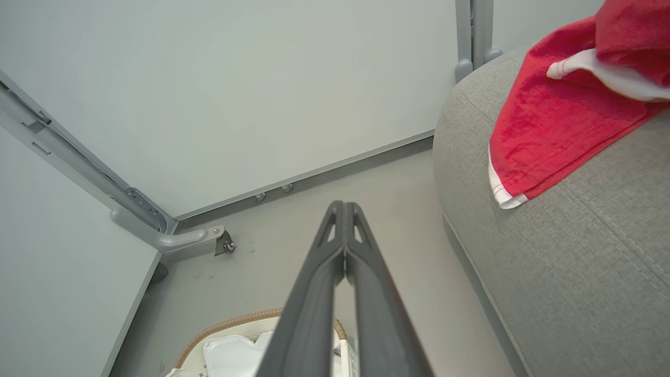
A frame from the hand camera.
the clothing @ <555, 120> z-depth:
219 mm
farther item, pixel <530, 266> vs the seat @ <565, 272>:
Pixel <530, 266>
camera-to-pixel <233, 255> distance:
749 mm
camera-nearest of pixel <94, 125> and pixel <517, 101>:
Pixel <517, 101>
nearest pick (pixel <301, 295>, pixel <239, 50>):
Pixel <301, 295>
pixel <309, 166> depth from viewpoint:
758 mm
